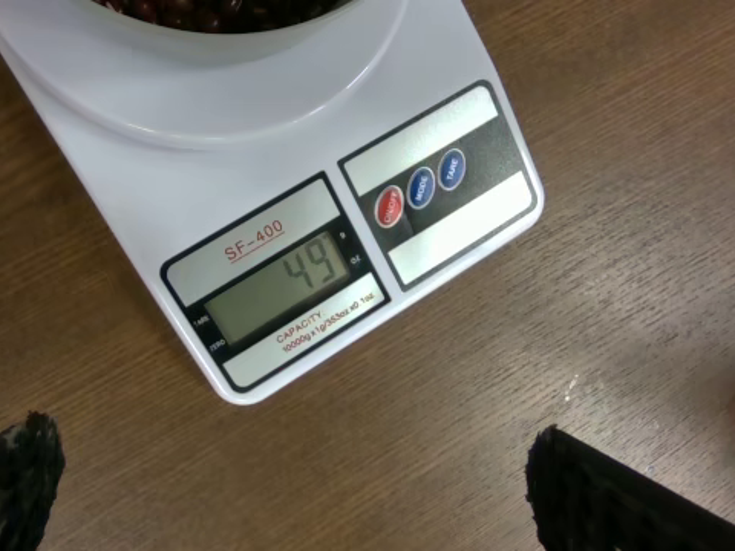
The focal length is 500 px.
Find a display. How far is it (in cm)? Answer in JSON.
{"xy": [305, 273], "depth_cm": 18.1}
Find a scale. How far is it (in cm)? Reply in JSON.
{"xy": [308, 176], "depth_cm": 17.6}
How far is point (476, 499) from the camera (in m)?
0.22
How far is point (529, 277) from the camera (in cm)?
21.8
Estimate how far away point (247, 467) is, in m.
0.20
